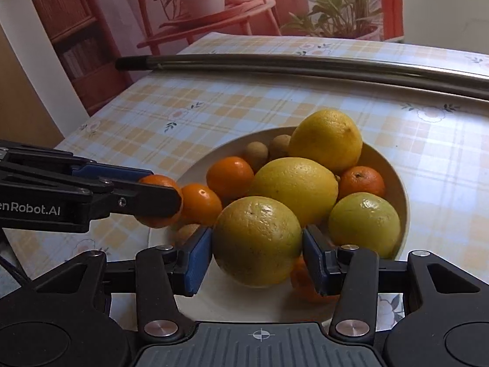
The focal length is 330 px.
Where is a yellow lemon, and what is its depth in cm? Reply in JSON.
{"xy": [327, 137], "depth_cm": 23.7}
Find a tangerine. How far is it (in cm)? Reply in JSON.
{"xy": [229, 177], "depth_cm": 27.0}
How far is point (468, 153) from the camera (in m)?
0.26
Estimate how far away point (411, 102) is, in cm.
33.5
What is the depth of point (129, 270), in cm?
8.7
